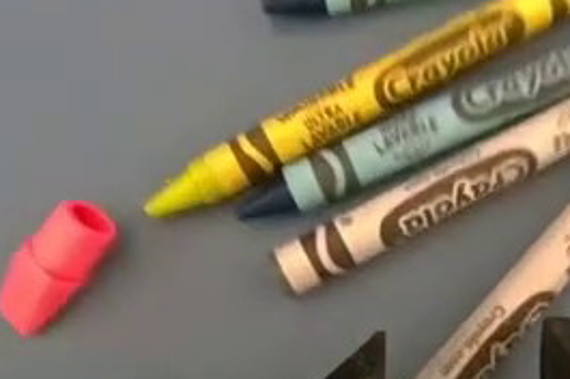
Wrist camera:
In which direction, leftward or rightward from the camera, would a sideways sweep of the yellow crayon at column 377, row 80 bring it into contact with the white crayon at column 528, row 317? Rightward.
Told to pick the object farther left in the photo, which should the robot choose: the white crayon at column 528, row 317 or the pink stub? The pink stub.
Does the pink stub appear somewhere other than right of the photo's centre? Yes.
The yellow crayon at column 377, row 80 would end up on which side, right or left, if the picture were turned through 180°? Left.
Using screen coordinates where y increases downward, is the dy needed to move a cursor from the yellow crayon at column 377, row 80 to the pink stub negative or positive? Positive.
